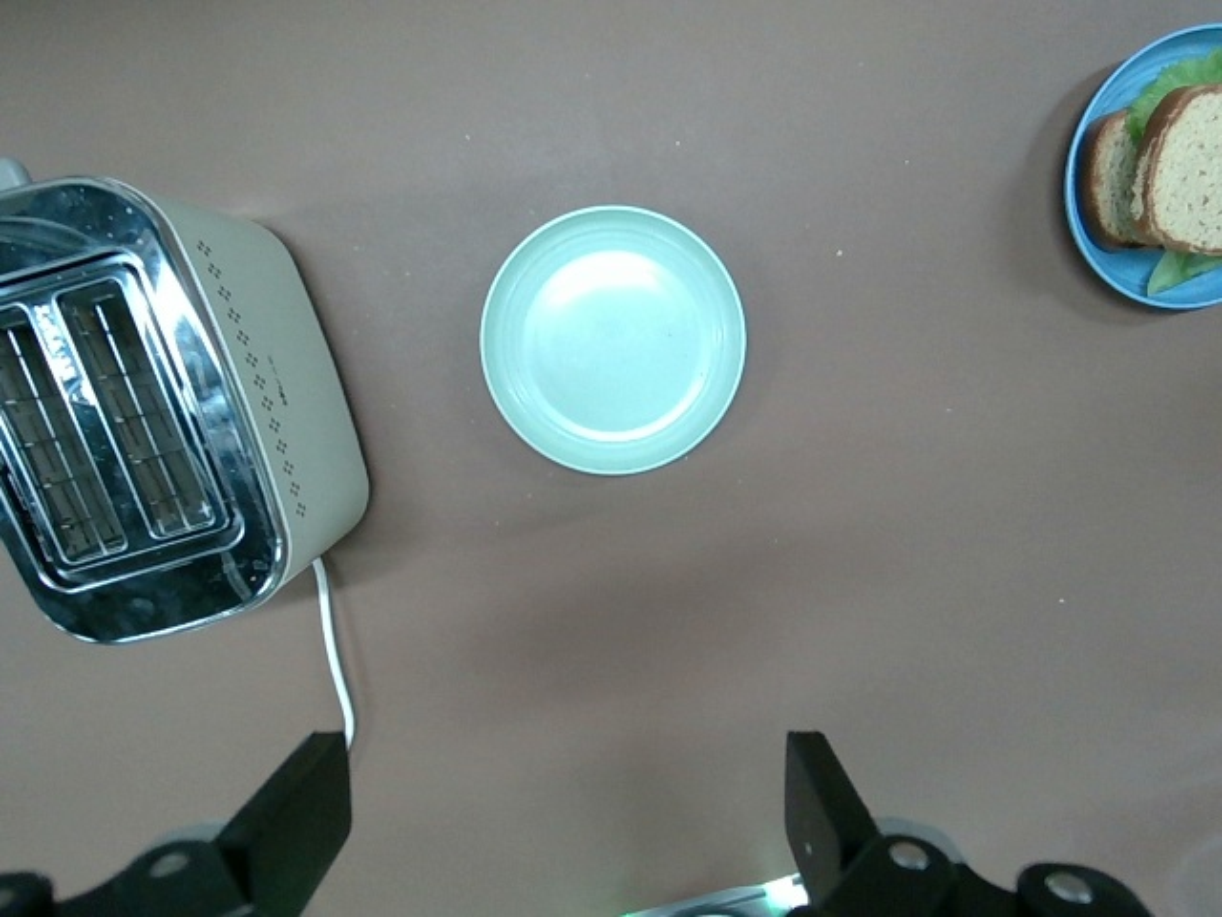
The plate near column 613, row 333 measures 19.8cm across.
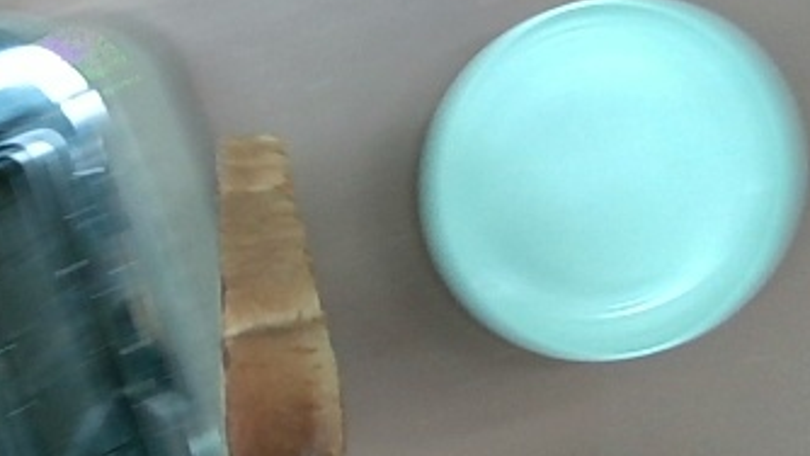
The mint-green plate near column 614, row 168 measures 21.8cm across.
